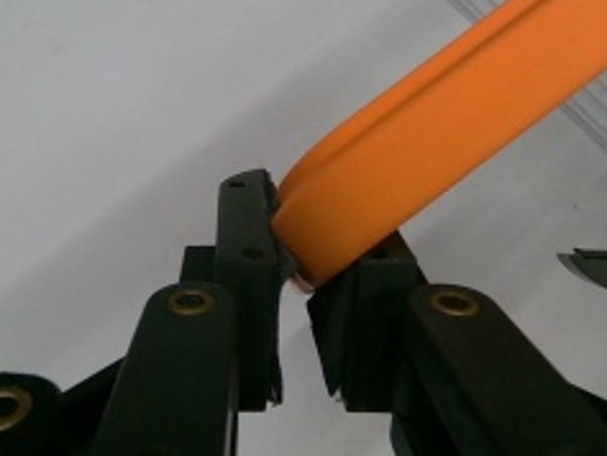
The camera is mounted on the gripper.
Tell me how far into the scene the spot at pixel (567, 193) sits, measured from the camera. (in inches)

Roughly 11.6 in.

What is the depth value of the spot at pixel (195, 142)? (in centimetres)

Somewhere near 27.1 cm.

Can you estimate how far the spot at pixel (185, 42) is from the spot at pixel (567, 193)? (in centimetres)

I'd say 21.1 cm.

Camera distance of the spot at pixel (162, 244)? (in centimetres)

Maybe 25.5 cm.

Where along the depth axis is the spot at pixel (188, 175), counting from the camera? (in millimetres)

Its depth is about 266 mm.

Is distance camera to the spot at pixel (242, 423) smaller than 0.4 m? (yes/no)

yes

